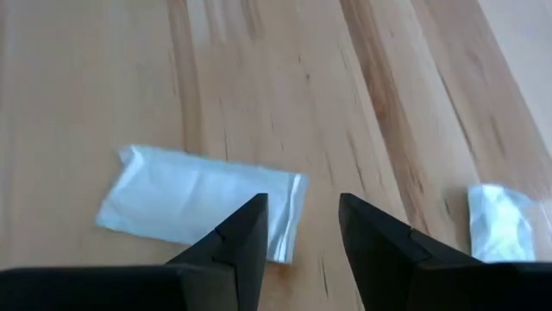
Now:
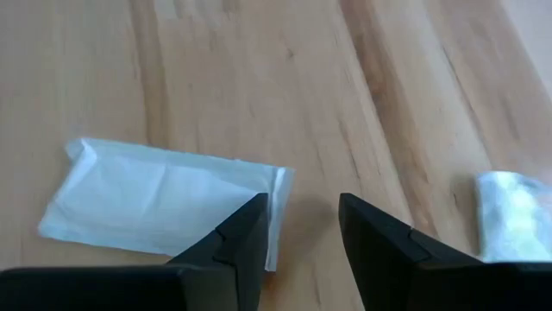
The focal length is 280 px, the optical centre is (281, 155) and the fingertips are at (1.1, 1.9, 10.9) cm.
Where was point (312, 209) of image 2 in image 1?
[323, 211]
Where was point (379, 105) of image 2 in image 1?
[383, 124]
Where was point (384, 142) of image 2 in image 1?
[386, 157]
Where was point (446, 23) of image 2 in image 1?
[443, 50]
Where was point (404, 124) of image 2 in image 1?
[405, 143]
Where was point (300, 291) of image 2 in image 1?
[311, 281]
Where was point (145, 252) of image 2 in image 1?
[182, 244]
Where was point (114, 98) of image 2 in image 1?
[157, 110]
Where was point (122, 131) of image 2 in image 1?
[164, 139]
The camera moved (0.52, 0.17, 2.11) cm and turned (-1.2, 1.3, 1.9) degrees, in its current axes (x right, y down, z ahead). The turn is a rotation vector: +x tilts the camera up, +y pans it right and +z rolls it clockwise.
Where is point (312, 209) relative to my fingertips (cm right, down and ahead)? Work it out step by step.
Match in image 1: (323, 211)
Lens distortion: small
Without the rotation = (323, 211) rotated by (1.2, -1.3, -1.9) degrees = (318, 203)
Shift in x = 318 - 312 = 6 px, too small to triangulate
Depth by eye ≈ 11.7 cm
Right of the camera = (x - centre x) × depth / focal length = (312 - 281) × 11.7 / 280 = 1.3 cm
Down from the camera = (y - centre y) × depth / focal length = (209 - 155) × 11.7 / 280 = 2.3 cm
Offset = (right, down, depth) - fingertips = (1.3, 2.3, 11.7) - (1.1, 1.9, 10.9) = (0.2, 0.4, 0.8) cm
Between the fingers? maybe
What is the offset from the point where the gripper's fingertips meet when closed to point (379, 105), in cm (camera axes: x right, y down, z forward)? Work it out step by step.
Match in image 1: (383, 124)
Lens distortion: small
Without the rotation = (383, 124) rotated by (1.2, -1.3, -1.9) degrees = (375, 115)
Shift in y = 115 - 105 = 10 px
Pixels from centre = 115 - 155 = -40 px
Depth = (focal length × move down - pixels from centre × move ahead) / shift = (280 × 0.17 - (-40) × 2.11) / 10 = (47.6 - (-84.4)) / 10 = 132 / 10 = 13.2 cm
Right of the camera = (x - centre x) × depth / focal length = (379 - 281) × 13.2 / 280 = 4.6 cm
Down from the camera = (y - centre y) × depth / focal length = (105 - 155) × 13.2 / 280 = -2.4 cm
Offset = (right, down, depth) - fingertips = (4.6, -2.4, 13.2) - (1.1, 1.9, 10.9) = (3.5, -4.3, 2.3) cm
Between the fingers? no
